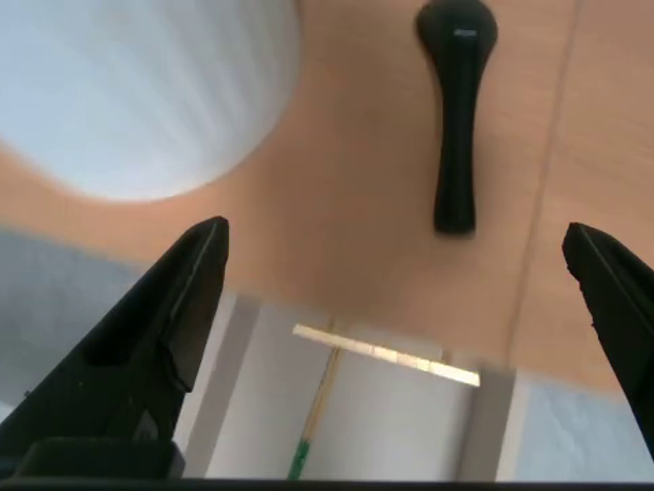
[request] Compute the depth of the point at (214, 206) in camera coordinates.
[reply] 9.8 in.
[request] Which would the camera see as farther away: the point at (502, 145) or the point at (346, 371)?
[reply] The point at (346, 371).
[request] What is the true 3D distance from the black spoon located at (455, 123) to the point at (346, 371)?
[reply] 17.3 in.
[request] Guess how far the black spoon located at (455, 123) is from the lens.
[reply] 9.8 in.
